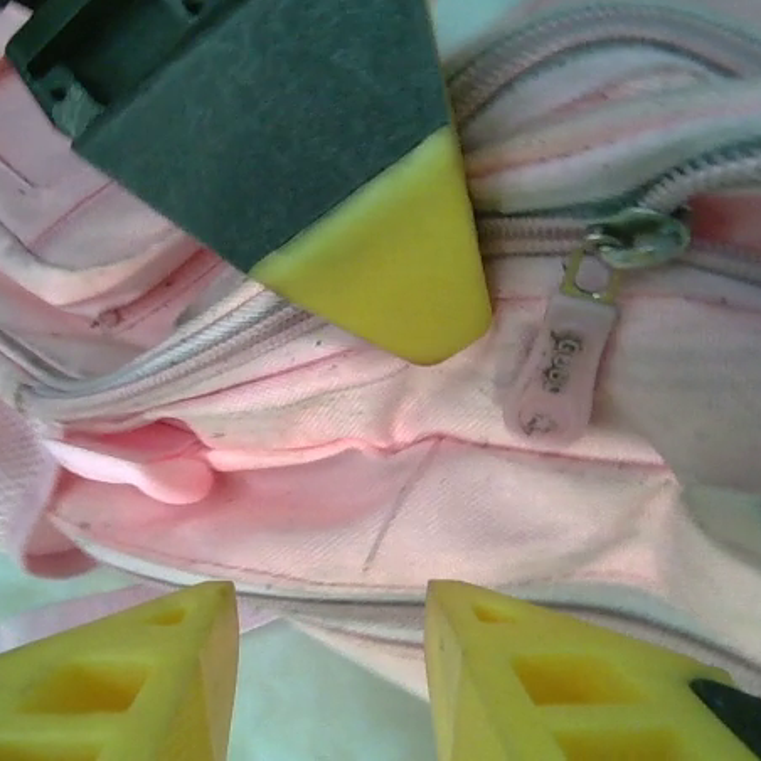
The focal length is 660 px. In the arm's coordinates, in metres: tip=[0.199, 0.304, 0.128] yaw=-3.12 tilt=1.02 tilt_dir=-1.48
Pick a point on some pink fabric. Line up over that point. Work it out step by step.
Pink fabric: at (465, 492)
Spot straight below the gripper: (380, 687)
Gap right in the image ≈ 0.023 m
Gap up in the image ≈ 0.029 m
Image right, in the arm's axes = (cos(yaw), sin(yaw)) = (cos(-3.12), sin(-3.12)) = (-1.000, -0.022)
Image up, in the arm's axes = (-sin(yaw), cos(yaw)) = (0.022, -1.000)
Move = gap right × image right + gap up × image up = 0.023 × (-1.000, -0.022) + 0.029 × (0.022, -1.000) = (-0.022, -0.030) m
Target = tip + move = (0.199, 0.304) + (-0.022, -0.030) = (0.177, 0.274) m
Distance to move = √((-0.022)² + (-0.030)²) = 0.037 m
Lined up to begin with (within 0.02 m)? 0.037 ≥ 0.02, so no
